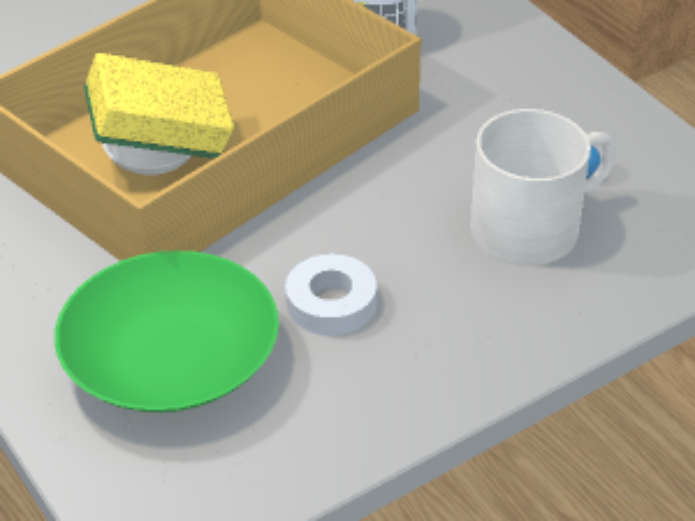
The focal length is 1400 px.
How much distance separates the camera from the sponge near [156, 107]?
a) 110.7 cm
b) 12.4 cm
c) 53.4 cm
d) 25.7 cm
a

How much distance separates the camera from the spot at [96, 237]?
a) 50.4 cm
b) 23.1 cm
c) 110.1 cm
c

How much distance separates the camera from the mug near [533, 207]?
a) 104.3 cm
b) 326.3 cm
c) 59.0 cm
d) 184.4 cm
a

